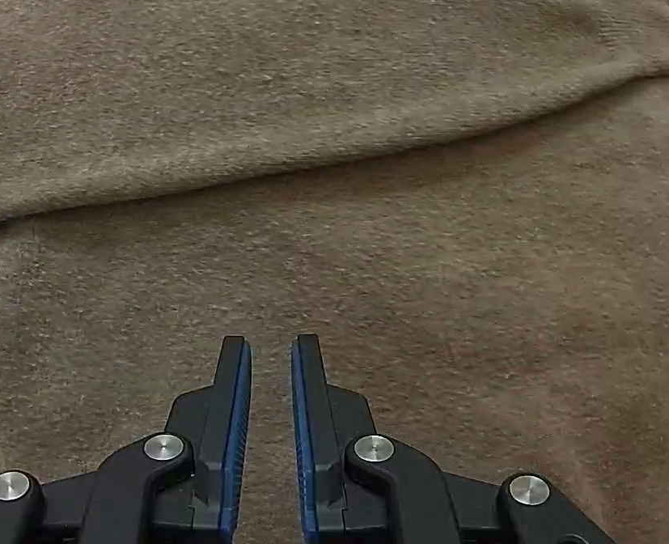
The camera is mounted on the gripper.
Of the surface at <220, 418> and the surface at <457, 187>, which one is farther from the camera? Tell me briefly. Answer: My answer is the surface at <457, 187>.
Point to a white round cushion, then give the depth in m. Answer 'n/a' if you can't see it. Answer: n/a
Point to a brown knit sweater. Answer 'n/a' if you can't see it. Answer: <390, 283>
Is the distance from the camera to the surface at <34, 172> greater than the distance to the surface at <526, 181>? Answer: nope
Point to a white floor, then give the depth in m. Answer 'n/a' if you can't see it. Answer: n/a
